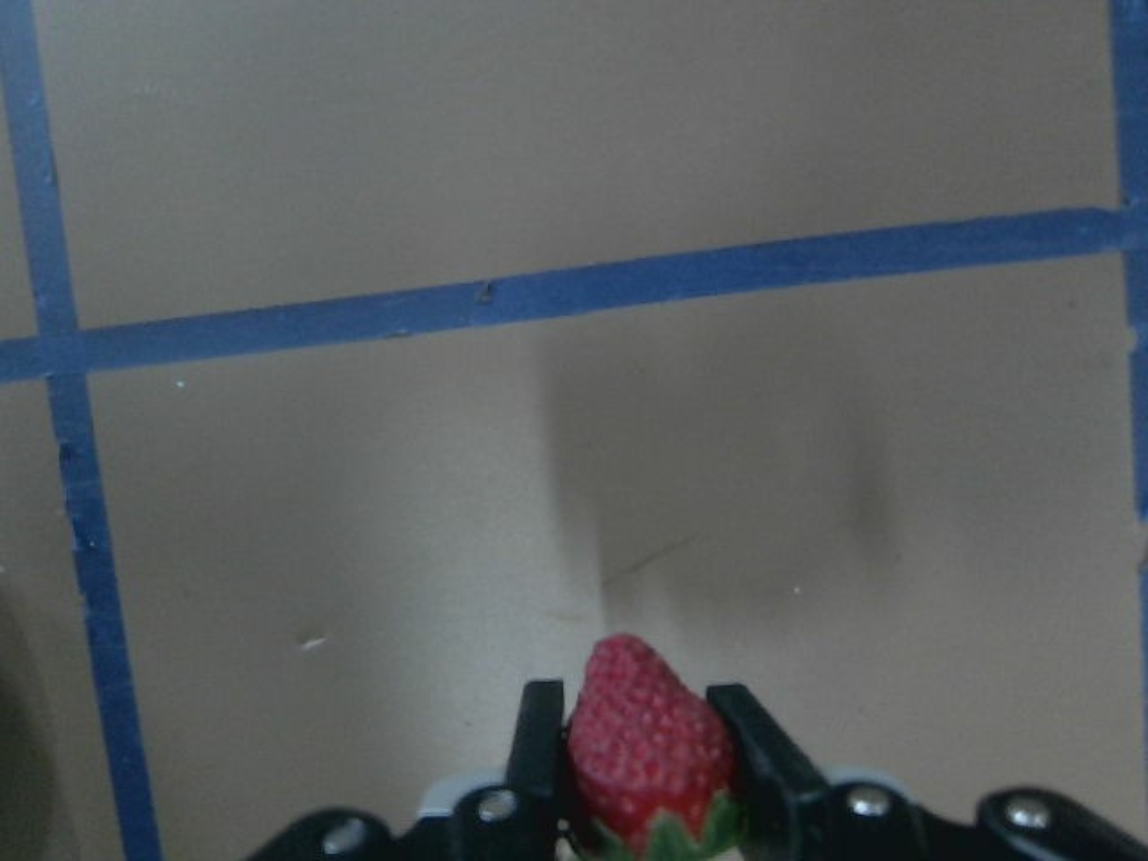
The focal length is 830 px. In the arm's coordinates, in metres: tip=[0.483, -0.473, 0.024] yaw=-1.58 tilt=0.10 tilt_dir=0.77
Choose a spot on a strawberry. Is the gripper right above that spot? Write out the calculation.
Strawberry: at (648, 743)
Spot straight below the gripper: (640, 732)
Offset right in the picture ≈ 0.002 m
Offset up in the picture ≈ 0.011 m
Picture right, in the arm's axes = (cos(yaw), sin(yaw)) = (cos(-1.58), sin(-1.58)) = (-0.009, -1.000)
Picture up, in the arm's axes = (-sin(yaw), cos(yaw)) = (1.000, -0.009)
Move = offset right × picture right + offset up × picture up = 0.002 × (-0.009, -1.000) + 0.011 × (1.000, -0.009) = (0.011, -0.002) m
Goal = tip + move = (0.483, -0.473) + (0.011, -0.002) = (0.494, -0.475) m
Length of the move = √(0.011² + (-0.002)²) = 0.011 m
Lined up (within 0.02 m)? 0.011 < 0.02, so yes
